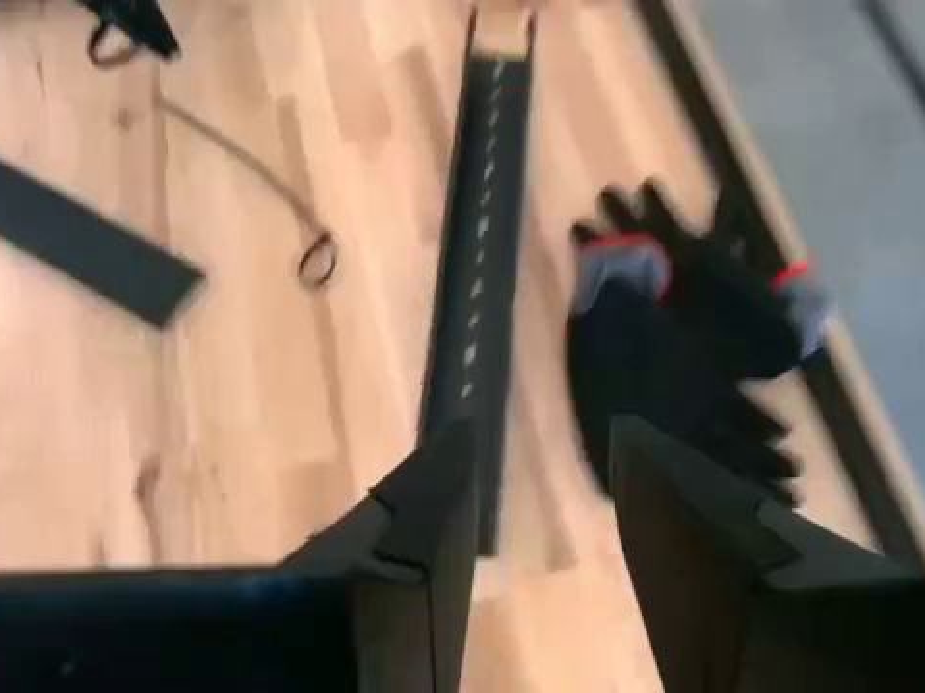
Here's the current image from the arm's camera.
hand lateral shift for the gloves seen at x=692, y=347:
4.5 inches right
the gloves seen at x=692, y=347 depth:
15.6 inches
